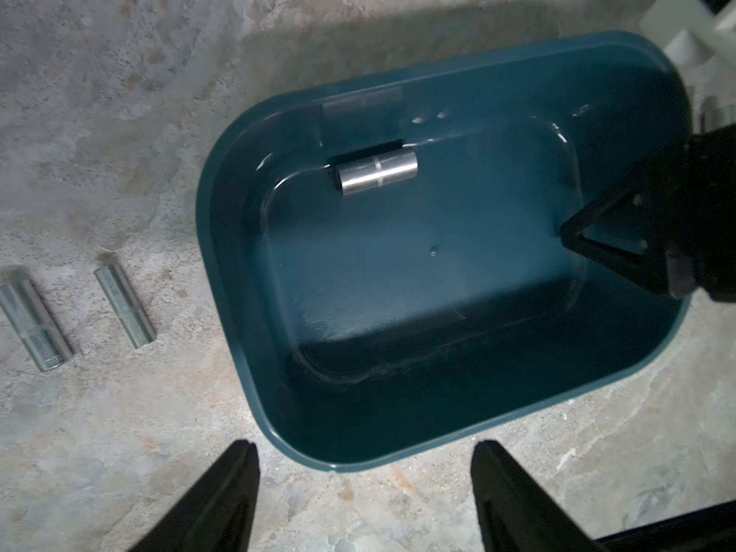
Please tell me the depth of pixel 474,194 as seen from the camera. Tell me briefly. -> Roughly 21.2 centimetres.
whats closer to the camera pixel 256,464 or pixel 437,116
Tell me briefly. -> Pixel 256,464 is nearer.
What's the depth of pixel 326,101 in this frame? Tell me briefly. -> Looks like 13.3 centimetres.
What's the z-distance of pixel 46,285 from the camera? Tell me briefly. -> Estimated at 17.6 centimetres.
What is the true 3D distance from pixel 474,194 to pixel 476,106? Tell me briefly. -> That's roughly 5.1 centimetres.
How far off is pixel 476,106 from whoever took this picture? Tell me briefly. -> That's 18.2 centimetres.
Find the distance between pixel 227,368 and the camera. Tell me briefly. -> Maybe 19.9 centimetres.
